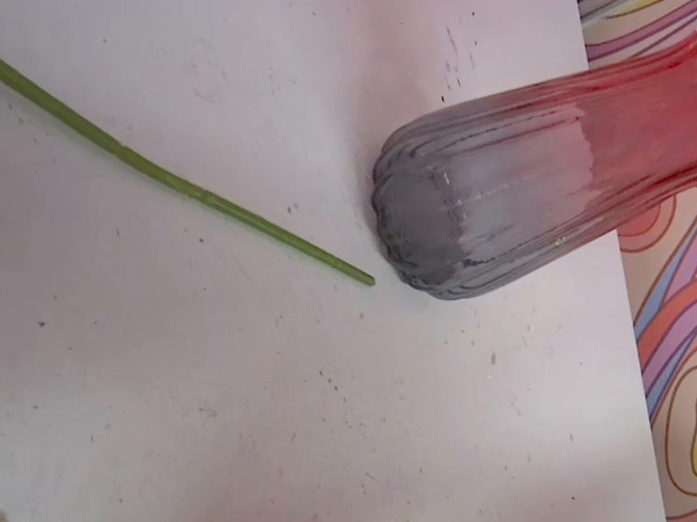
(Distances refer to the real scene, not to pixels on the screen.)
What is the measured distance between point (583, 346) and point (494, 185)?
0.944 feet

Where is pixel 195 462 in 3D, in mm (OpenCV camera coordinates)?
(-57, 75, 248)

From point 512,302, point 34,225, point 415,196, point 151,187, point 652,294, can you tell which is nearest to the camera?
point 34,225

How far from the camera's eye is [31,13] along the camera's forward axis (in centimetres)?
25.5

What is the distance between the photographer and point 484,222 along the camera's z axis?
1.048 feet

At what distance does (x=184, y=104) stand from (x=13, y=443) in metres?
0.145

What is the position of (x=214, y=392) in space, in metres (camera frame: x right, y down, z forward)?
(-0.052, 0.052, 0.262)

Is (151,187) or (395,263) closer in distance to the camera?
(151,187)

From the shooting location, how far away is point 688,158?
258 mm

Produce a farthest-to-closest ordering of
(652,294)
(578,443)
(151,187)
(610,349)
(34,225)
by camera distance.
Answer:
(652,294), (610,349), (578,443), (151,187), (34,225)

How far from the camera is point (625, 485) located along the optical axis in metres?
0.538

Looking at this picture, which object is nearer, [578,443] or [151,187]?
[151,187]

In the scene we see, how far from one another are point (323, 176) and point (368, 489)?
0.507ft

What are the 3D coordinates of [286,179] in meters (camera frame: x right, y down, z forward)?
(-0.026, -0.035, 0.321)

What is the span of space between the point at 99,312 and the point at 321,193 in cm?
13.2

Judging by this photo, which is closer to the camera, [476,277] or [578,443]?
[476,277]

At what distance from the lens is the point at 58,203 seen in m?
0.242

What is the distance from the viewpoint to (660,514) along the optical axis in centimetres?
58.5

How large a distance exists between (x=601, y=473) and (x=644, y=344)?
24.1cm

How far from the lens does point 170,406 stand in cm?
24.7

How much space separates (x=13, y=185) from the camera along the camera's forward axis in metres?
0.233

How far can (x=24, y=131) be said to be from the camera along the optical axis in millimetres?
240
